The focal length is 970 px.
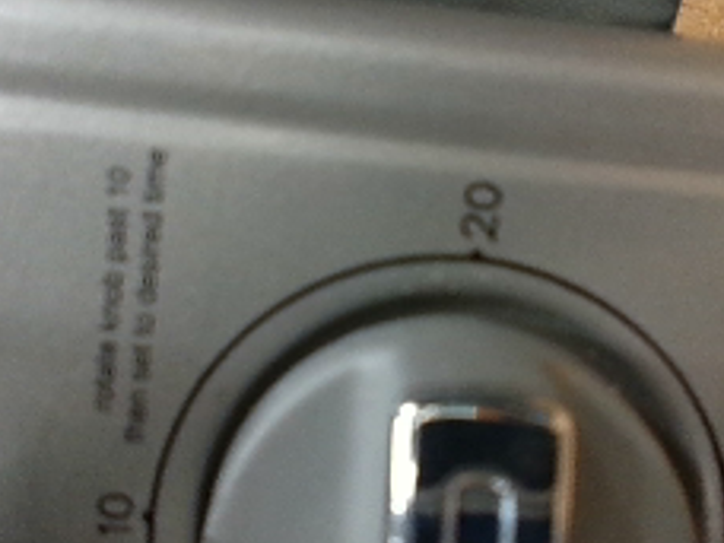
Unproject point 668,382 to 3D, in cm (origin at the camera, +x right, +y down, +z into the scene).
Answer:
(2.2, 0.8, 7.1)

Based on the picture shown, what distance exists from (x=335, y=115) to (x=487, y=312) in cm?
1.8

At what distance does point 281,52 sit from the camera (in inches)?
2.67

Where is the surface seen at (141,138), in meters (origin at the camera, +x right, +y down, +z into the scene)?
(-0.016, -0.009, 0.068)

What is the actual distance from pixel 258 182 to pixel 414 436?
21mm

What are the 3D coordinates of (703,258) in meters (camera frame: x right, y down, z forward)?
(0.025, -0.001, 0.070)

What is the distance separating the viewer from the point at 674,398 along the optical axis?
2.80 inches

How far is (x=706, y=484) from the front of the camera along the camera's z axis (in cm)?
7.2

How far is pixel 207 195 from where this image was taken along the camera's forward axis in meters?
0.069

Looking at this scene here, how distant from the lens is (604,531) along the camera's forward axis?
0.223 feet

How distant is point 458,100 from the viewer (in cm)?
6.8

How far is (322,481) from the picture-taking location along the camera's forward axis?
0.069 metres

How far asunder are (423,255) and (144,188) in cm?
2.0

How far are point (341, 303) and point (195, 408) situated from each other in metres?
0.013

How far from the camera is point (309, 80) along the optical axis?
68 mm

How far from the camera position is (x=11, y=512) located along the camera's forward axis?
73 millimetres

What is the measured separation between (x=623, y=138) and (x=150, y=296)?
3.6cm
